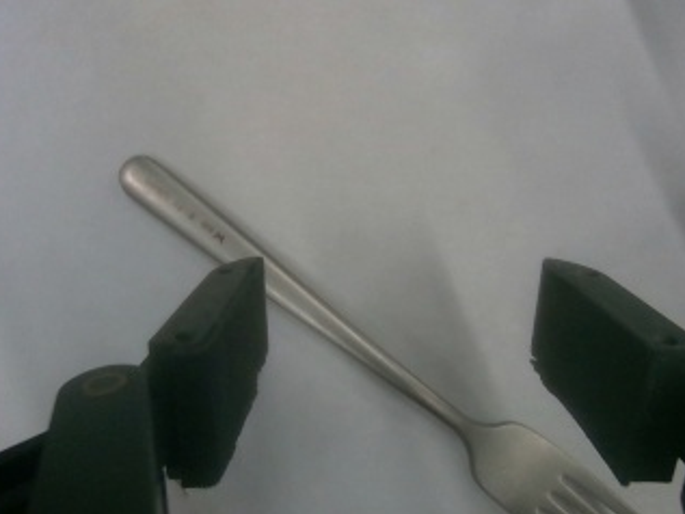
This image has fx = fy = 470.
<question>how far away is pixel [89, 376] from the camera in this shot
Roughly is fine. Don't use digits.</question>
<answer>seventy millimetres</answer>
<question>What is the distance between the camera and pixel [344, 424]? Roughly is fine. Don't use digits.</question>
<answer>one hundred forty-two millimetres</answer>
<question>How much distance separates the camera from pixel [27, 385]? Roughly is fine. Don't use digits.</question>
<answer>one hundred forty-three millimetres</answer>
<question>dist pixel [344, 424] to pixel [524, 111]? Roughly is fine. Don't use digits.</question>
<answer>one hundred twelve millimetres</answer>
<question>How far would I have to move to get from pixel [9, 398] to pixel [344, 374] in a straight line? Roughly is fine. Don't use digits.</question>
<answer>one hundred one millimetres</answer>
